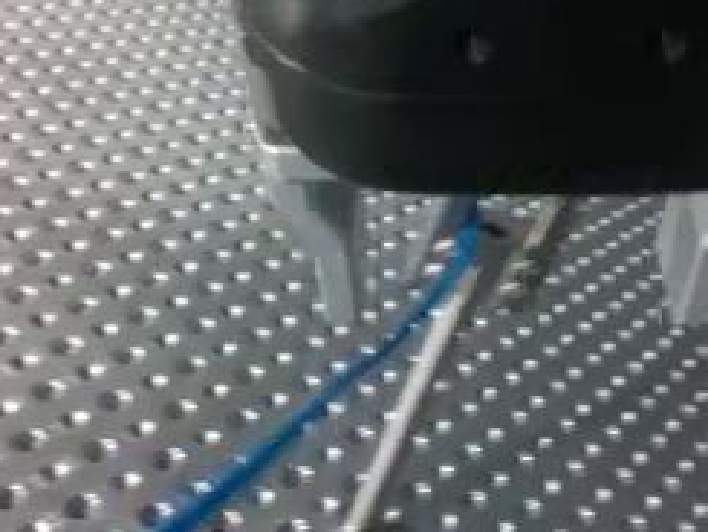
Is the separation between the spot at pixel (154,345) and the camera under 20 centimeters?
nope
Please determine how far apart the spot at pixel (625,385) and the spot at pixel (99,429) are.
My estimate is 205 millimeters.
